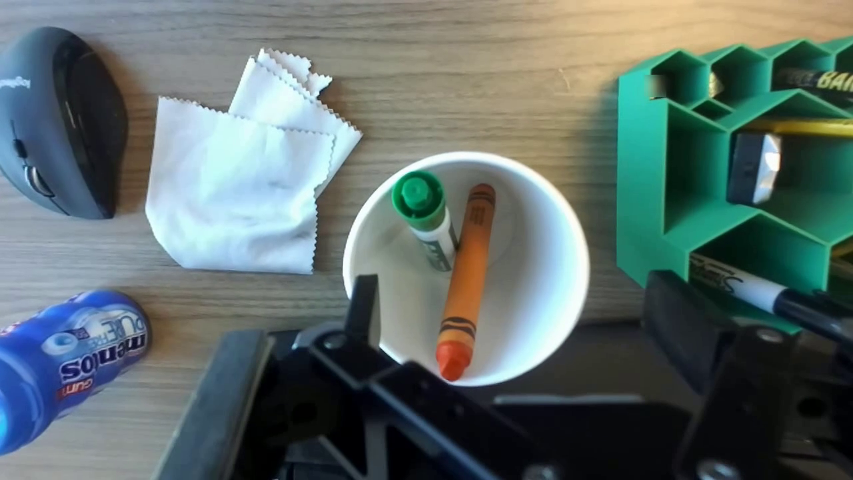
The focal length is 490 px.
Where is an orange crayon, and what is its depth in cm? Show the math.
Location: (454, 351)
Endpoints: (450, 279), (484, 285)
Size in pixels = √((484 - 450)² + (285 - 279)²) = 35 px
Physical size ≈ 1.4 cm
Distance = focal length × physical size / size in pixels = 490 × 1.4 / 35 = 19.6 cm
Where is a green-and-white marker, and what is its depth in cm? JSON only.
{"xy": [418, 191], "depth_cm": 16.3}
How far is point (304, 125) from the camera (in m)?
0.28
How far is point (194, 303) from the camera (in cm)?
31.2
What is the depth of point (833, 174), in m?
0.21
